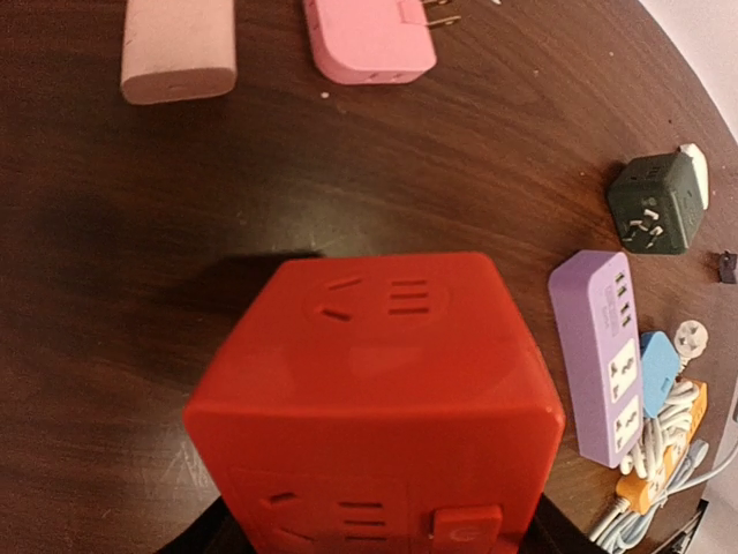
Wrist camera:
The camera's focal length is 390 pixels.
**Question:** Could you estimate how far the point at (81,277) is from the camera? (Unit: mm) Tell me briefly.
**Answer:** Approximately 118 millimetres.

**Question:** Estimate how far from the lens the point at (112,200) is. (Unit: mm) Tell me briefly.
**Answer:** 121 millimetres, roughly.

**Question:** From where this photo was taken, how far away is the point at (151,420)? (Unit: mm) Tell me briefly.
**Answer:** Looks like 133 millimetres.

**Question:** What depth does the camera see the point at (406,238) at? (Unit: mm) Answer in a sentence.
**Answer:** I'd say 175 millimetres.

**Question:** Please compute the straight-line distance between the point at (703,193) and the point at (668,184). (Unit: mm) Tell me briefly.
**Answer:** Roughly 209 millimetres in a straight line.

